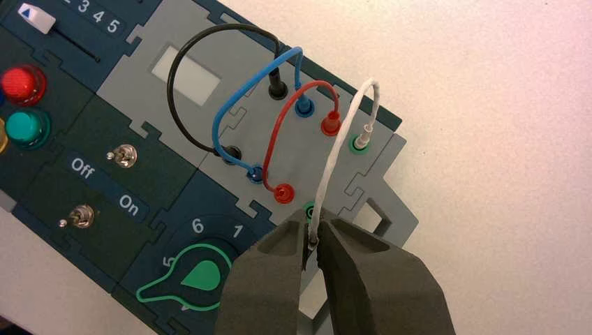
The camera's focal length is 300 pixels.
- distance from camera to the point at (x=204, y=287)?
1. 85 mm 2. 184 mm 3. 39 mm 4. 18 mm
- 2
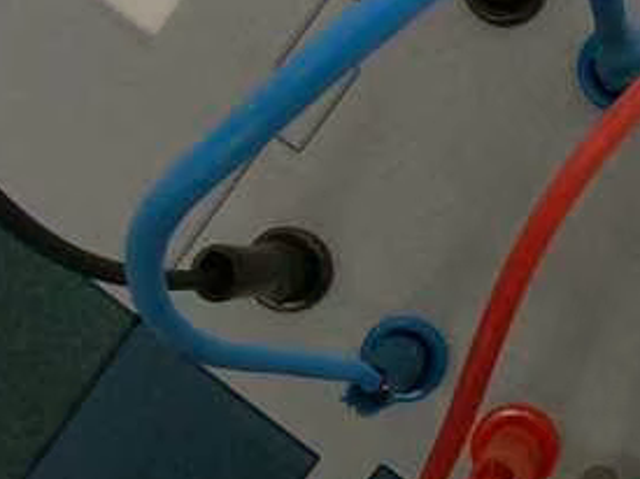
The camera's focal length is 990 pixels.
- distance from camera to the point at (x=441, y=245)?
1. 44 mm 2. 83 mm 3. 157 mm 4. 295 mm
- 3
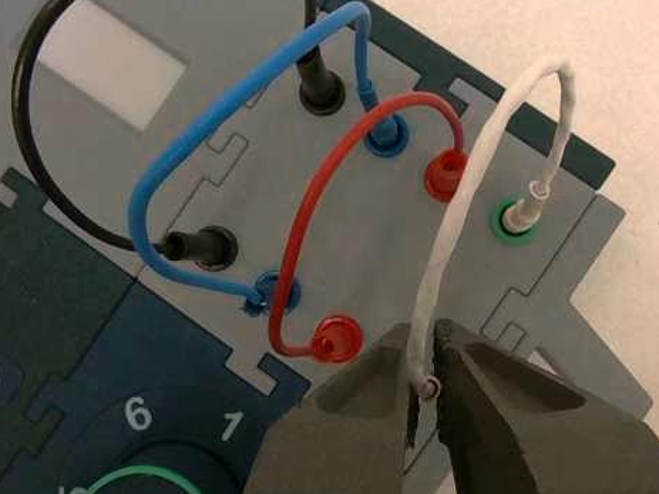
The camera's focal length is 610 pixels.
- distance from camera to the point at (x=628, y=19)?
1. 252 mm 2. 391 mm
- 1
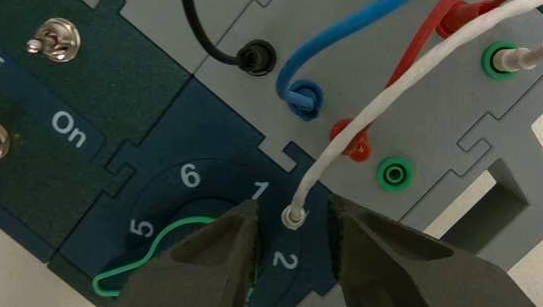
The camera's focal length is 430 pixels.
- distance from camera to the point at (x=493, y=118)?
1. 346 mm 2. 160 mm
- 2
